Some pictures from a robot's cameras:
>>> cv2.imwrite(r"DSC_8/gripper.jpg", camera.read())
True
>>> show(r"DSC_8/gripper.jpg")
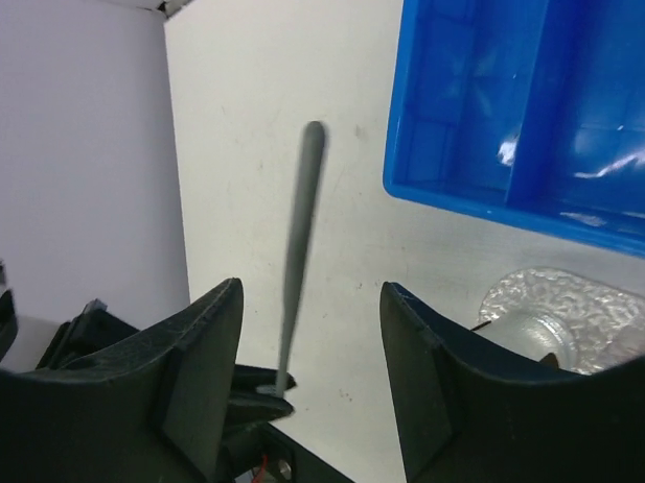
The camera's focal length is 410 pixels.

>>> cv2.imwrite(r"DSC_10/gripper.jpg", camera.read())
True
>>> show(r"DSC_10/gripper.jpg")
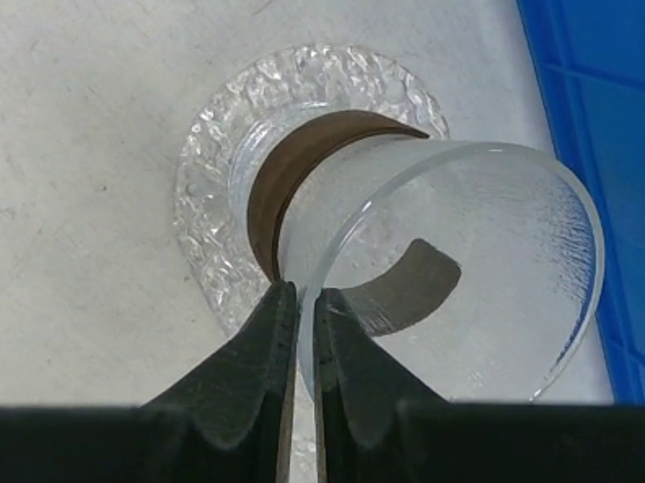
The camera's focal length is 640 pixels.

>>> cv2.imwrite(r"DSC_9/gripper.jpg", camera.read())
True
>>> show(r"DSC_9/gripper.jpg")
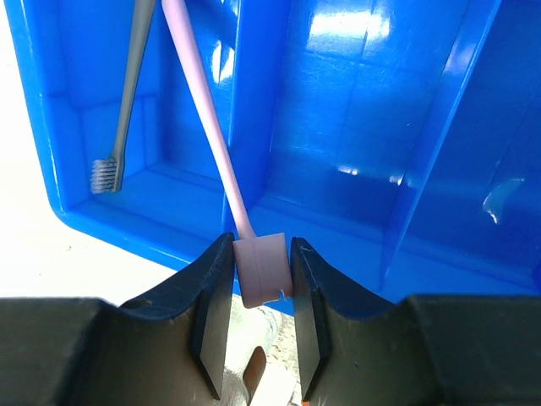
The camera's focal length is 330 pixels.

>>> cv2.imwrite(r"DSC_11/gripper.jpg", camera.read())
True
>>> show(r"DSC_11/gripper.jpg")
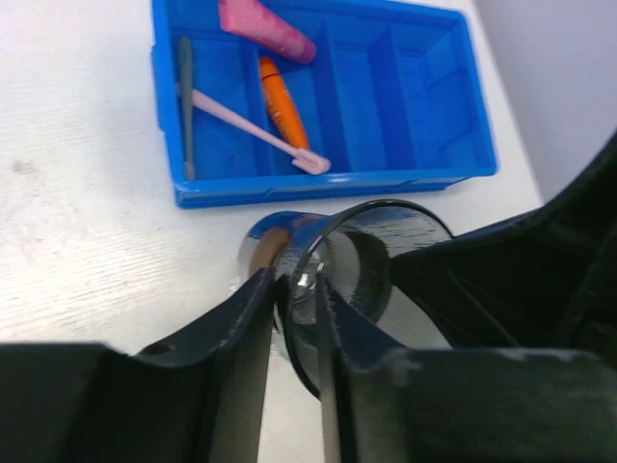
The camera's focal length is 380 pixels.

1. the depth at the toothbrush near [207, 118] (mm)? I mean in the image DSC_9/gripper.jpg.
149
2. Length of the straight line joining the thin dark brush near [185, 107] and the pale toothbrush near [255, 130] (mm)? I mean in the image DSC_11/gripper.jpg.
72
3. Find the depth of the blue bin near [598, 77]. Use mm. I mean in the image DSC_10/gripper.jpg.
228
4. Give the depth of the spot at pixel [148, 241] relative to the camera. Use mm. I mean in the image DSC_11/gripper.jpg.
362
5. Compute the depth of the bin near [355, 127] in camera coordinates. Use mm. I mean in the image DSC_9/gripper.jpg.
182
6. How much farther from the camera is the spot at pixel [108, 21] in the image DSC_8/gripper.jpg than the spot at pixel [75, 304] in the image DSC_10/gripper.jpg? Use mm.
515
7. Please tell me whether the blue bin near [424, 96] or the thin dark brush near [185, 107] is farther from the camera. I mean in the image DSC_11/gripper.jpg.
blue bin
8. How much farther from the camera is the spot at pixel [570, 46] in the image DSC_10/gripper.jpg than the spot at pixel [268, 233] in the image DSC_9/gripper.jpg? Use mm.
49
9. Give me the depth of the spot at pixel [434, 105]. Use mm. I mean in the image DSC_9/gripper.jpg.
152
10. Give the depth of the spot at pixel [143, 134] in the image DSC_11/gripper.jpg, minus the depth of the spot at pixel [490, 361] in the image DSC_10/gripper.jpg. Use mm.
194
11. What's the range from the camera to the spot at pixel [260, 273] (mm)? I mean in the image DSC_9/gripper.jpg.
133
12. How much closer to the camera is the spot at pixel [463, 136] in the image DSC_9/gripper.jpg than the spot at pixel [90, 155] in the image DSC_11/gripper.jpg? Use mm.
189
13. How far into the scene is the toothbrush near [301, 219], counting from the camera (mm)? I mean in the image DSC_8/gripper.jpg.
145
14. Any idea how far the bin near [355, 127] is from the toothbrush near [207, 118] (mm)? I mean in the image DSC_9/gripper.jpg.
82
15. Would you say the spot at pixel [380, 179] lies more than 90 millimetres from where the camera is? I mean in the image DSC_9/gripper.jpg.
yes
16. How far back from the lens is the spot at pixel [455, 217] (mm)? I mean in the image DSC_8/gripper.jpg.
379
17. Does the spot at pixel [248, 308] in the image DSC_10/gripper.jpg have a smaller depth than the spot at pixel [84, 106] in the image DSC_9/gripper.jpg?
no
